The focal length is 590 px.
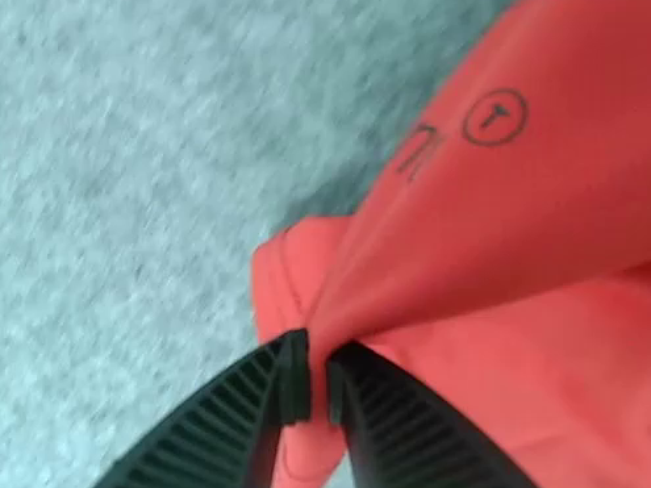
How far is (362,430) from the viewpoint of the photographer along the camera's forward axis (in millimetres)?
100

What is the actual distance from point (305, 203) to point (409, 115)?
4.4 cm

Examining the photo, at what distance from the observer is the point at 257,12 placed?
196 millimetres

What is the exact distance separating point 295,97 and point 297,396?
0.358ft

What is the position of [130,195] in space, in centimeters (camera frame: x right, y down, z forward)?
(-7.0, -1.8, 21.9)

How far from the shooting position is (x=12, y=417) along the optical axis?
0.253 m

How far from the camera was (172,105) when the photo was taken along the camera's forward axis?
20.9 cm

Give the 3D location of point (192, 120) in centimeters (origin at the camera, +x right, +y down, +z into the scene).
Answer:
(-4.6, -4.3, 20.7)

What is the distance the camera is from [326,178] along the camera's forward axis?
0.193 meters

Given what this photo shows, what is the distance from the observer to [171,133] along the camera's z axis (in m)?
0.210

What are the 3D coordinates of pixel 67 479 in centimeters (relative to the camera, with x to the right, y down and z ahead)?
(-10.4, 9.5, 24.5)

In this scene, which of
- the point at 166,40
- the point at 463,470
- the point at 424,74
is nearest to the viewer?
the point at 463,470

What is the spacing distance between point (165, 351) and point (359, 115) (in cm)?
11.0

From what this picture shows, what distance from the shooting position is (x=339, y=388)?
119mm

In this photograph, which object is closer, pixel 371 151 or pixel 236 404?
pixel 236 404

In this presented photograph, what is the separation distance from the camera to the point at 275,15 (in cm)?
19.4

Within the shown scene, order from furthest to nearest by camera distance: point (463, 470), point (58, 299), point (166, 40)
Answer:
point (58, 299) > point (166, 40) > point (463, 470)

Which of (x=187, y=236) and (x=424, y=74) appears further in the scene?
(x=187, y=236)

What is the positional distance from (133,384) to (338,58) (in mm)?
140

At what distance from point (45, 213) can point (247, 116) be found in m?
0.094

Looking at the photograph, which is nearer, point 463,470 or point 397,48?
point 463,470

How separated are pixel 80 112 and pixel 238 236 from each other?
0.249 feet

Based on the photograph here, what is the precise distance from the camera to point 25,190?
23.7 centimetres
